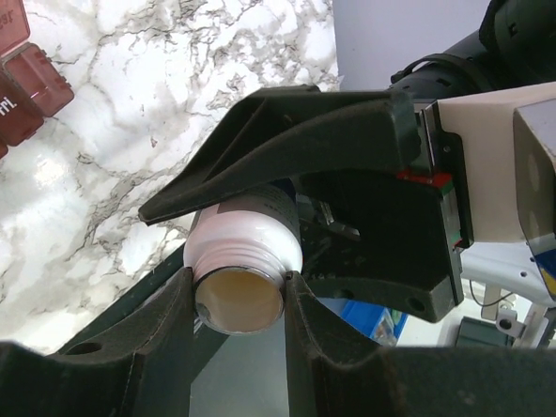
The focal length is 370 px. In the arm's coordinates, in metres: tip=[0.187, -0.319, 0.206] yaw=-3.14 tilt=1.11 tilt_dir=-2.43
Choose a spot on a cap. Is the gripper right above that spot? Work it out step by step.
Cap: at (2, 18)
Going straight down, the gripper lands at: (18, 220)
Error right in the picture ≈ -0.008 m
Error up in the picture ≈ 0.117 m
Picture right, in the arm's axes = (cos(yaw), sin(yaw)) = (cos(-3.14), sin(-3.14)) = (-1.000, -0.002)
Picture up, in the arm's axes = (-sin(yaw), cos(yaw)) = (0.002, -1.000)
Move = error right * picture right + error up * picture up = -0.008 * (-1.000, -0.002) + 0.117 * (0.002, -1.000) = (0.008, -0.117) m
New position = tip + move = (0.187, -0.319) + (0.008, -0.117) = (0.195, -0.436) m
Length of the move = sqrt(0.008^2 + (-0.117)^2) = 0.117 m
Lined up (within 0.02 m)? 0.117 >= 0.02, so no
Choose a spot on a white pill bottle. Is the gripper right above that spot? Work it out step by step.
White pill bottle: at (241, 248)
Going straight down, the gripper lands at: (18, 220)
Error right in the picture ≈ -0.009 m (as if seen from straight overhead; perspective puts the point's pixel right of the landing spot)
Error up in the picture ≈ 0.014 m (as if seen from straight overhead; perspective puts the point's pixel below the landing spot)
Picture right, in the arm's axes = (cos(yaw), sin(yaw)) = (cos(-3.14), sin(-3.14)) = (-1.000, -0.002)
Picture up, in the arm's axes = (-sin(yaw), cos(yaw)) = (0.002, -1.000)
Move = error right * picture right + error up * picture up = -0.009 * (-1.000, -0.002) + 0.014 * (0.002, -1.000) = (0.009, -0.014) m
New position = tip + move = (0.187, -0.319) + (0.009, -0.014) = (0.196, -0.333) m
Length of the move = sqrt(0.009^2 + (-0.014)^2) = 0.017 m
Lined up (within 0.02 m)? 0.017 < 0.02, so yes
